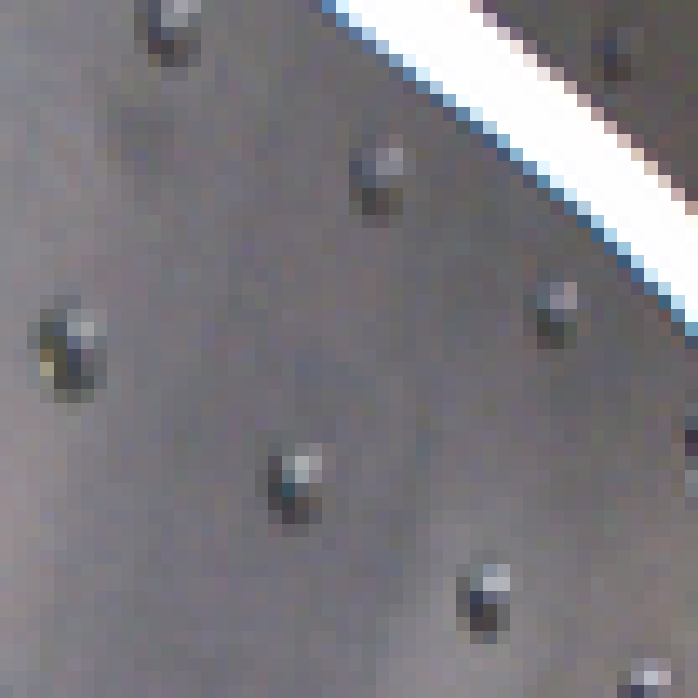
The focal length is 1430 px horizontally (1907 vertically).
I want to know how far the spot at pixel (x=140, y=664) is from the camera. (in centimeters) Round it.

Maybe 13 cm.

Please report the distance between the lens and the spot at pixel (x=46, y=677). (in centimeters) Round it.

It's about 12 cm away.

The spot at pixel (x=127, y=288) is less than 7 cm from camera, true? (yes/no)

No.

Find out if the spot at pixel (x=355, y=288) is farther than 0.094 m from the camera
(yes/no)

Yes.

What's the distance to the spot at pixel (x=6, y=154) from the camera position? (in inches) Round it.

5 in or so.

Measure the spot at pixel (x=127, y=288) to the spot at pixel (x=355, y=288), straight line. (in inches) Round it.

About 1 in.

